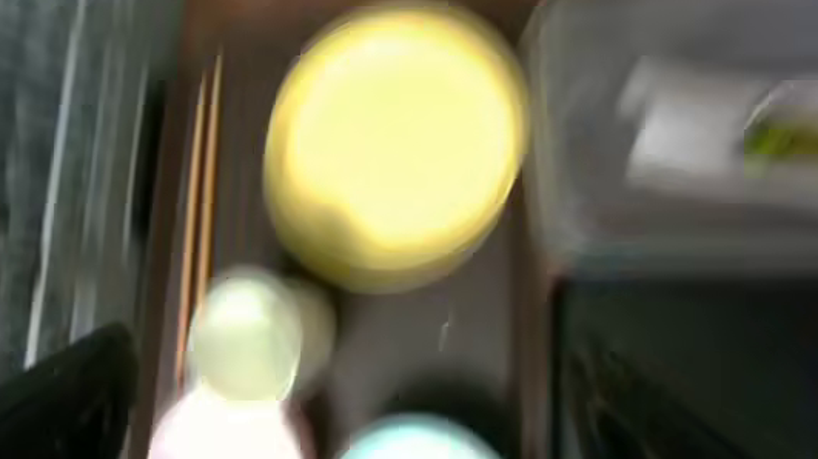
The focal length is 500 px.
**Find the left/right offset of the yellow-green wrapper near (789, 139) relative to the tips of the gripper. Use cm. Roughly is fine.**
24 centimetres to the right.

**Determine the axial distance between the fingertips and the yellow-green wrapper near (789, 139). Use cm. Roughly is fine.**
~19 centimetres.

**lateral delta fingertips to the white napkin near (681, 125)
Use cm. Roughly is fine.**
20 centimetres to the right.

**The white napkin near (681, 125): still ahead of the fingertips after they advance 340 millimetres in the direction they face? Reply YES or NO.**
NO.

